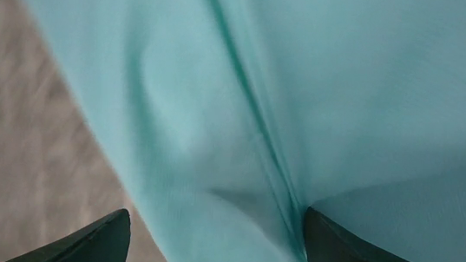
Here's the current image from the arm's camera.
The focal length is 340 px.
Operator: Is the gripper more to the left than the teal cloth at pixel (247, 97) is?
(a) Yes
(b) No
Robot: (a) Yes
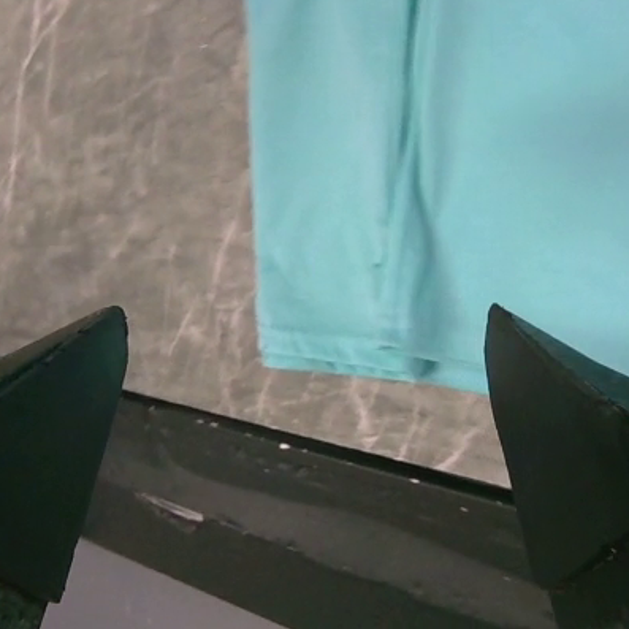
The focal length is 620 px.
Operator: Is the gripper more to the left than the teal cloth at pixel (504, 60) is?
(a) No
(b) Yes
Robot: (b) Yes
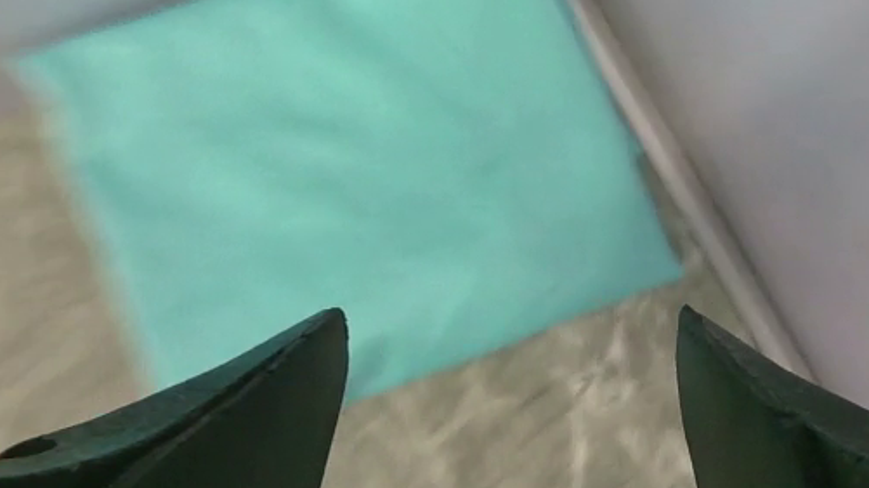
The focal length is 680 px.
Operator: Is the gripper more to the left than the teal cloth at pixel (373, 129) is?
(a) Yes
(b) No
Robot: (b) No
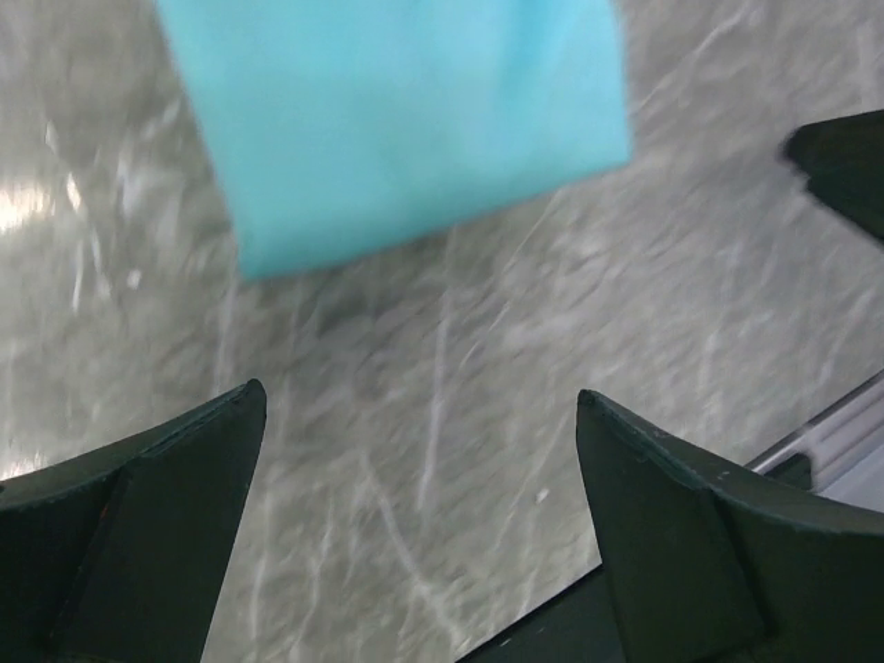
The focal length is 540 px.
Operator: Is the gripper more to the left than the teal cloth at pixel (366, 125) is?
(a) No
(b) Yes
Robot: (a) No
